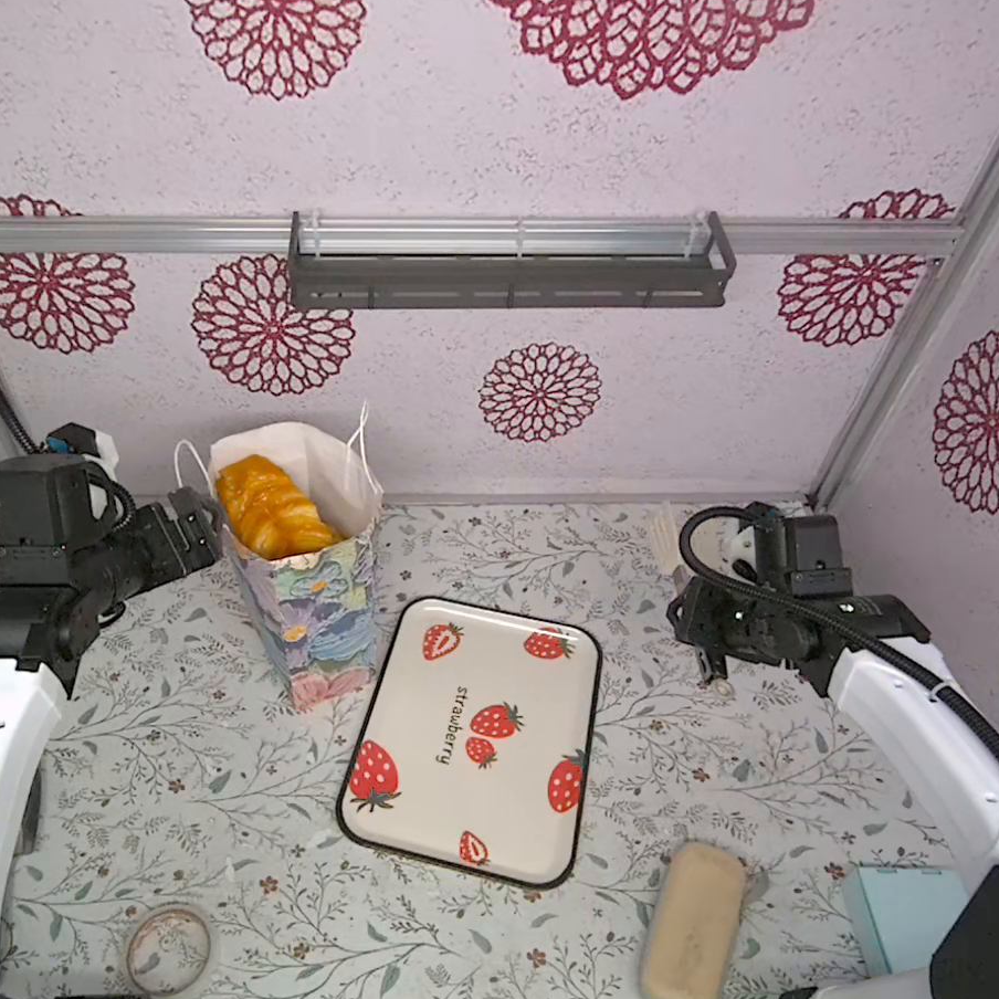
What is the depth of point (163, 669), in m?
1.060
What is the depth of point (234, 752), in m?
0.980
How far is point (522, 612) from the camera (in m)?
1.113
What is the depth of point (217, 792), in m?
0.949
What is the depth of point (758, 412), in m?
1.175
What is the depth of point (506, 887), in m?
0.876
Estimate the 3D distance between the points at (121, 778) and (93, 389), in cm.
53.2
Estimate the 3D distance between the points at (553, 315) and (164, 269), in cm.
48.8
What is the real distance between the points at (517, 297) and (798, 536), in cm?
41.0
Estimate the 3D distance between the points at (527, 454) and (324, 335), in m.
0.356
